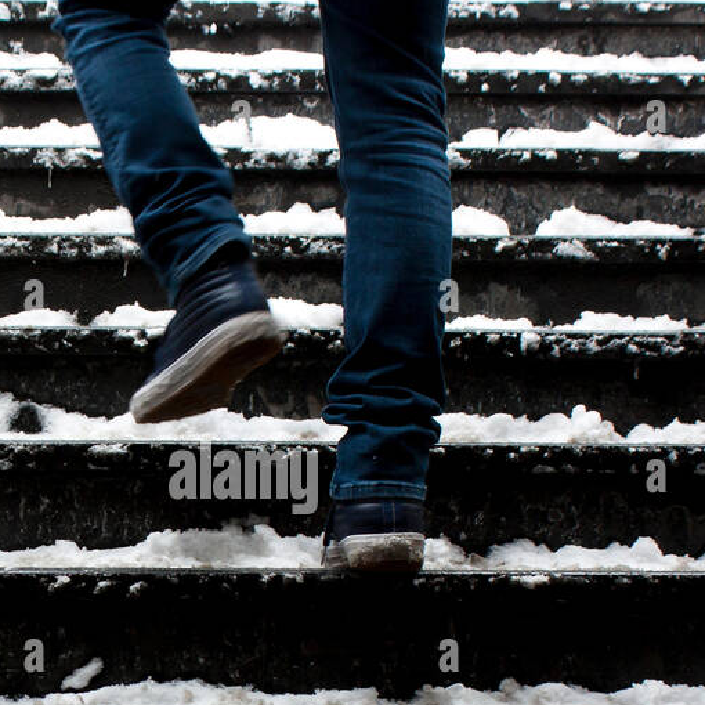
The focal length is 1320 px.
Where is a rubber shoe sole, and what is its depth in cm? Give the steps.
Pixel: (209, 369)
Edge pixels: (136, 420), (278, 322)
Span in the image = √((278 - 136)² + (420 - 322)²) = 173 px
Actual span ≈ 15.9 cm
Distance = focal length × actual span / span in the image = 1320 × 15.9 / 173 = 121.3 cm
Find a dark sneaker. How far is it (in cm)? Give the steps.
Pixel: (209, 344)
Edge pixels: (154, 422), (255, 266)
Span in the image = √((255 - 154)² + (422 - 266)²) = 186 px
Actual span ≈ 17.1 cm
Distance = focal length × actual span / span in the image = 1320 × 17.1 / 186 = 121.4 cm
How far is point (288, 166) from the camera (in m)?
1.817
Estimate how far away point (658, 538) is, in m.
1.422
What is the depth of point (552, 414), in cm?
155.4
